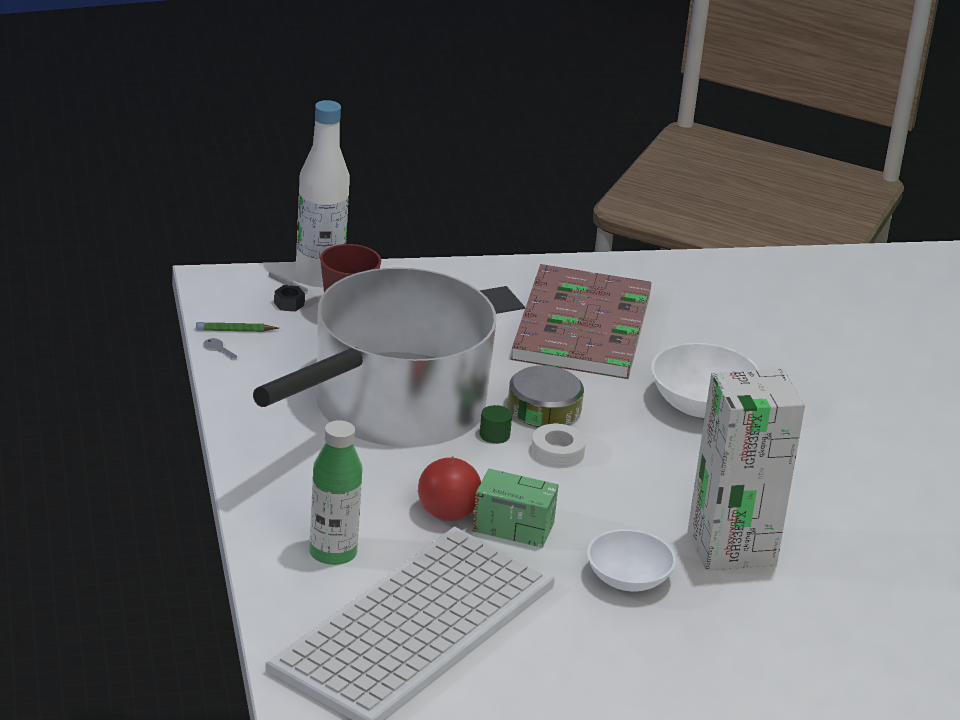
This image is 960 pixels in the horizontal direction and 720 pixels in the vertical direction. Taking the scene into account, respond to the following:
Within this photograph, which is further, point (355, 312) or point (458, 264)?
point (458, 264)

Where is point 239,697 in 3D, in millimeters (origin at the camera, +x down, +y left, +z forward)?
(503, 359, 3661)

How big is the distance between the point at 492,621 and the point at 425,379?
337mm

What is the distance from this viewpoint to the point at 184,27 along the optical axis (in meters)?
5.63

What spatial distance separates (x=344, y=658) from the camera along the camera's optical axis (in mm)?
2371

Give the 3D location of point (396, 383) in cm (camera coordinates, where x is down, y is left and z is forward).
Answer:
(2.6, 9.1, 266.8)

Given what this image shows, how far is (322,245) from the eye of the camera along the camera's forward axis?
296.2 cm

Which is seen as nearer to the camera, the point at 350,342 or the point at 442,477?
the point at 442,477

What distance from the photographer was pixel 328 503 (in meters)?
2.48

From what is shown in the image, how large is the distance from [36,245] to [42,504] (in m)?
0.86

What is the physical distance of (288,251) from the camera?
15.740 ft

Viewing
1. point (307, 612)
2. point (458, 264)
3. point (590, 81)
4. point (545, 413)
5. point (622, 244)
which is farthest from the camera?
point (590, 81)

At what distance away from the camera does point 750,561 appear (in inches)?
101.17

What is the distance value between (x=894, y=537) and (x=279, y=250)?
7.708 feet

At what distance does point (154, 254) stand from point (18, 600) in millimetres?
1101

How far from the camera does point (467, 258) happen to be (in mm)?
3081

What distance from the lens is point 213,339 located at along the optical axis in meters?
2.87
